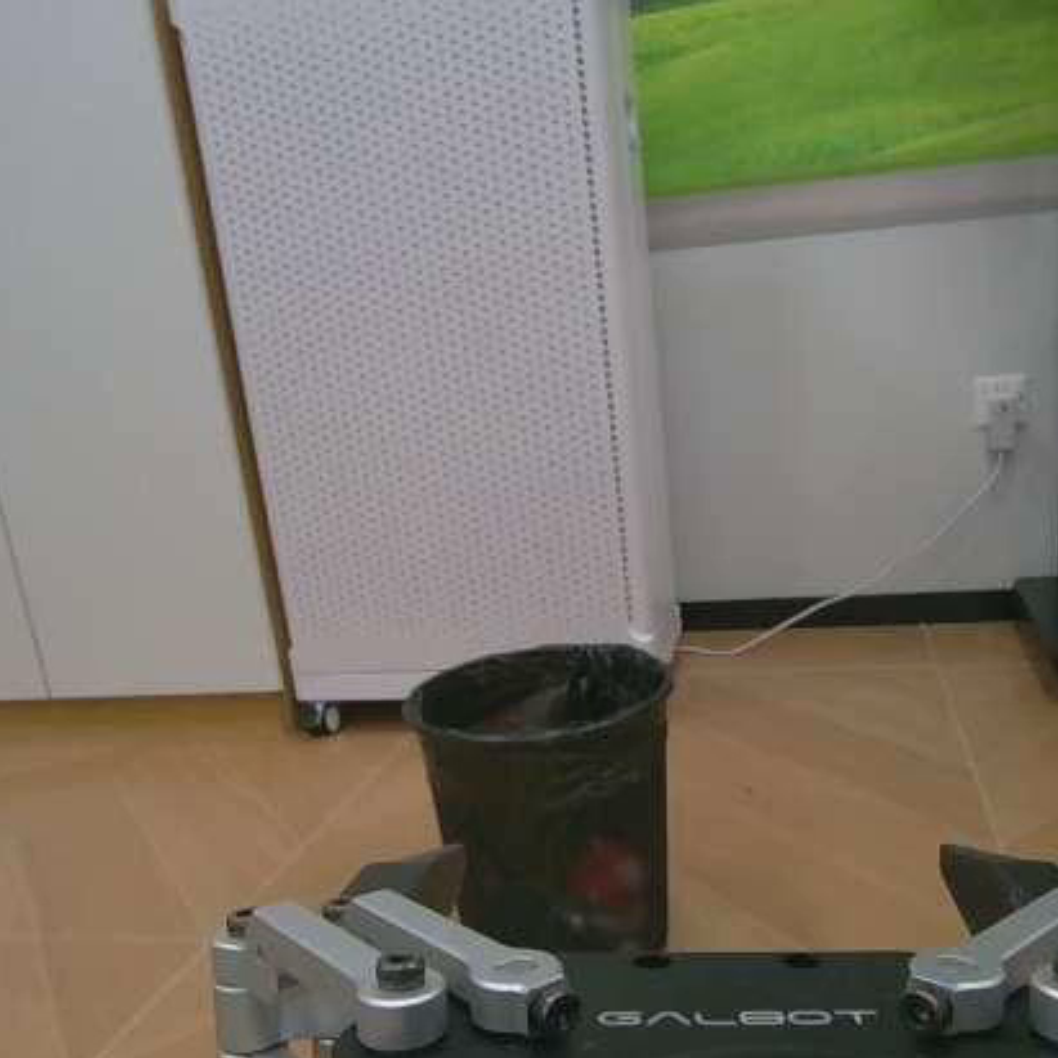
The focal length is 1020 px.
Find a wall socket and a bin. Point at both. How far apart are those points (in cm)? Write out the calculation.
Wall socket: pixel (1002, 402), depth ≈ 170.9 cm
Bin: pixel (541, 796), depth ≈ 80.3 cm
Difference across the image ≈ 85.4 cm
Depth difference = 170.9 - 80.3 = 90.6 cm
Total distance = √(difference across the image² + depth difference²) = √(85.4² + 90.6²) = 124.5 cm
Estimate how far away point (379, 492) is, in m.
1.430
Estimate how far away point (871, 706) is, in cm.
150.2
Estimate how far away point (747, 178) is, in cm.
168.6
